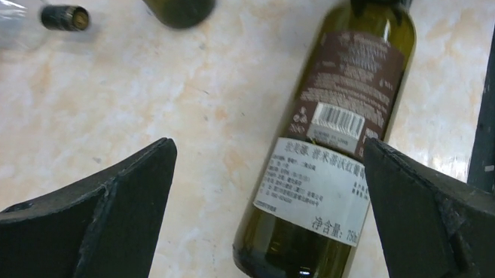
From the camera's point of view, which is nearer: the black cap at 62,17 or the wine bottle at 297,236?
Pretty sure it's the wine bottle.

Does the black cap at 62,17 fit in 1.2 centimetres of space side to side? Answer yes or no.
no

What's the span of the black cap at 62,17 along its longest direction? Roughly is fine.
Probably 0.05 metres.

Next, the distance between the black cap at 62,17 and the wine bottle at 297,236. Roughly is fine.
About 0.34 metres, straight-line.

